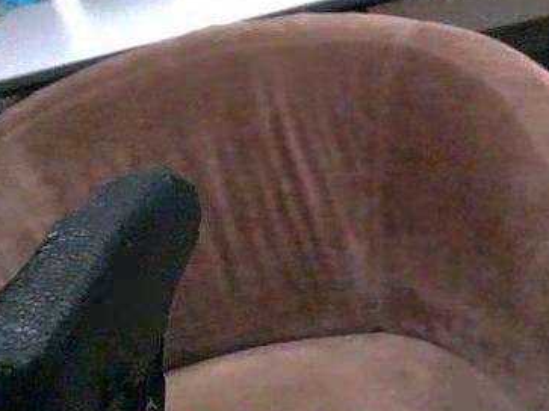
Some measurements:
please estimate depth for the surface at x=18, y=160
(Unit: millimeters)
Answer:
758
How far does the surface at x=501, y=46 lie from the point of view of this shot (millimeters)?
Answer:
636
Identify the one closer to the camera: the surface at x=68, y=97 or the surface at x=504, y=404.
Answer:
surface at x=504, y=404
